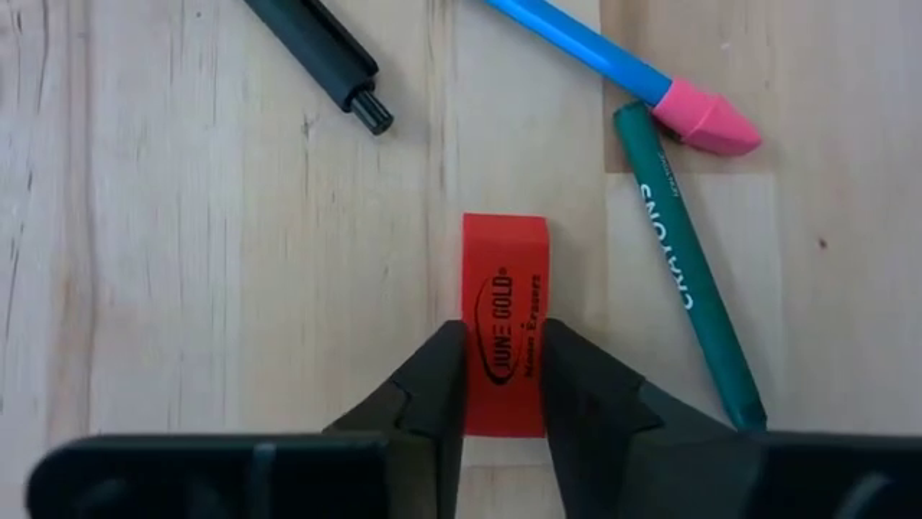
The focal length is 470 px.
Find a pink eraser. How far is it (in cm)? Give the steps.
Position in the image: (696, 113)
Edge pixels: (670, 89), (741, 155)
Apparent size = √((741 - 670)² + (155 - 89)²) = 97 px
Real size ≈ 2.1 cm
Distance = focal length × real size / apparent size = 470 × 2.1 / 97 = 10.2 cm
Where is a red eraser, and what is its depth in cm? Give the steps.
Position in the image: (507, 244)
Edge pixels: (506, 216), (506, 436)
Apparent size = 436 - 216 = 220 px
Real size ≈ 4.4 cm
Distance = focal length × real size / apparent size = 470 × 4.4 / 220 = 9.4 cm
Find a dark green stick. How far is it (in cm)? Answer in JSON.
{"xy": [686, 261], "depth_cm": 9.4}
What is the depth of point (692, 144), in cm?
9.8
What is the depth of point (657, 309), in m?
0.098
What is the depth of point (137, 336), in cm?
9.6
